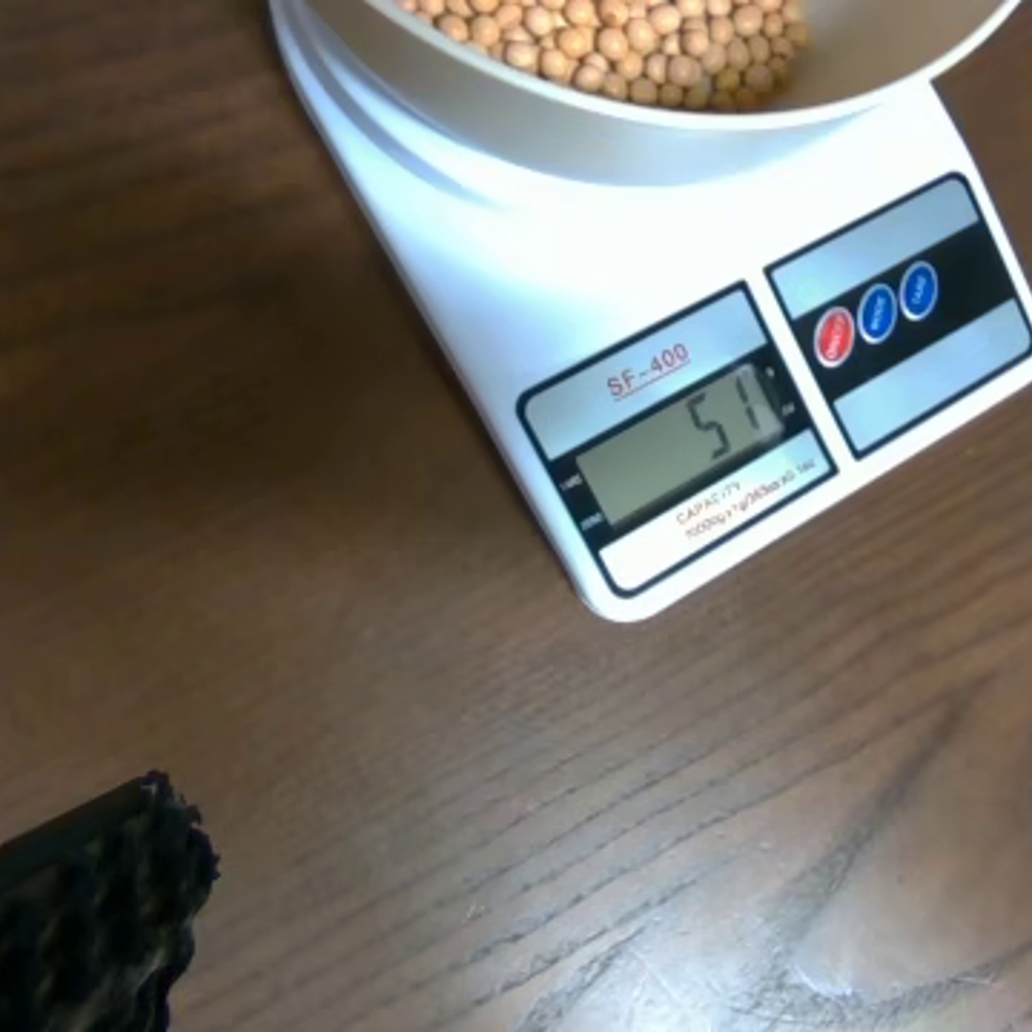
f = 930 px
Physically, the display is about 5.1 cm in length.
Looking through the camera, the display is about 23.1 cm away.
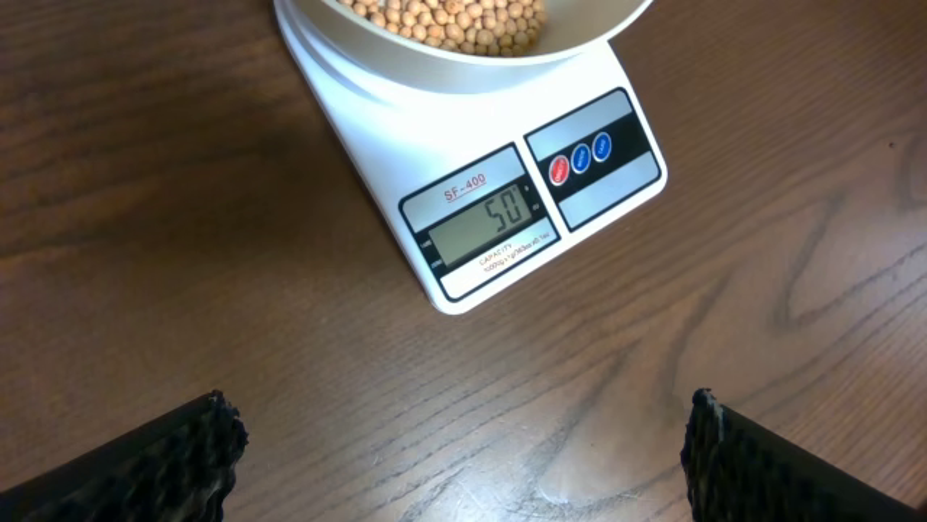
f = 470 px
Looking through the camera, the display is about 23.1 cm away.
